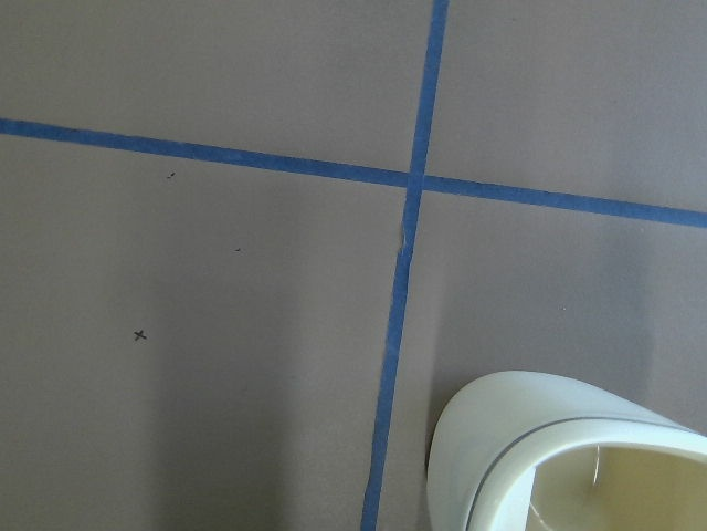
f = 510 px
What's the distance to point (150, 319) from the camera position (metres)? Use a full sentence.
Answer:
Point (150, 319) appears at a camera distance of 0.339 metres.
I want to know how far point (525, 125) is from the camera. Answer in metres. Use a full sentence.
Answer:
The camera is separated from point (525, 125) by 0.340 metres.
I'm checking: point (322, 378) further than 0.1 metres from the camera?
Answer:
Yep
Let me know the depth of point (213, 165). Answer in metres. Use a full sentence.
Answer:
The camera is separated from point (213, 165) by 0.337 metres.
